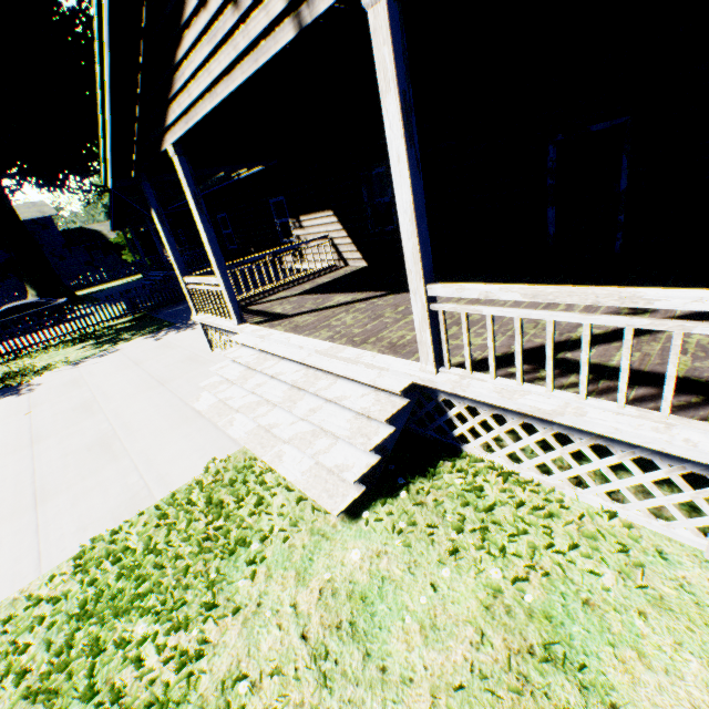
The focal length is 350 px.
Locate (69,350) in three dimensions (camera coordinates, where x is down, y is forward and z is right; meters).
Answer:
(-0.15, 13.57, -10.92)

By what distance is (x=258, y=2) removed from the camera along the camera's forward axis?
11.6 feet

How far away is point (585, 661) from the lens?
232 cm

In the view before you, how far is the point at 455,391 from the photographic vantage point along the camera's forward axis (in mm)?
3689

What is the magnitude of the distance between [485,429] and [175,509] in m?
4.01

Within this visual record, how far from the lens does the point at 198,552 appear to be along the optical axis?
3.71m

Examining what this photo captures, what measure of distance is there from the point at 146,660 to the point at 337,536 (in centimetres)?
179

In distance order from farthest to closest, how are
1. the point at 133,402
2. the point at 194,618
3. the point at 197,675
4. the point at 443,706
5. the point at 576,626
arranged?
the point at 133,402 → the point at 194,618 → the point at 197,675 → the point at 576,626 → the point at 443,706

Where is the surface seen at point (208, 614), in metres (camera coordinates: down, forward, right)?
(2.27, 3.10, -1.28)

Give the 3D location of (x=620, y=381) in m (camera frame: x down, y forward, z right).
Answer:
(0.21, 2.68, 2.02)

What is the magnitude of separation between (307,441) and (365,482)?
3.08 ft

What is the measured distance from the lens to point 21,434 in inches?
293

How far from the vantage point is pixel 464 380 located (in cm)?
371

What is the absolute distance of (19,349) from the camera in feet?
47.7

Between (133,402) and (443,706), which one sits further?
(133,402)

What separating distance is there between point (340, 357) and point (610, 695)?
391 centimetres

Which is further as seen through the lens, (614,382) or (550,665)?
(614,382)

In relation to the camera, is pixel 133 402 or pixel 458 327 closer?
pixel 458 327

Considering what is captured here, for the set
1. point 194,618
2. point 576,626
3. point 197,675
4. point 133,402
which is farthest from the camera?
point 133,402

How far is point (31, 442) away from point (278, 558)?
6.65 metres

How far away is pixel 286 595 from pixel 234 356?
14.8ft

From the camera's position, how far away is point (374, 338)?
217 inches

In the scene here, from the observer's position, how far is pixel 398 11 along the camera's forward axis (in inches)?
109
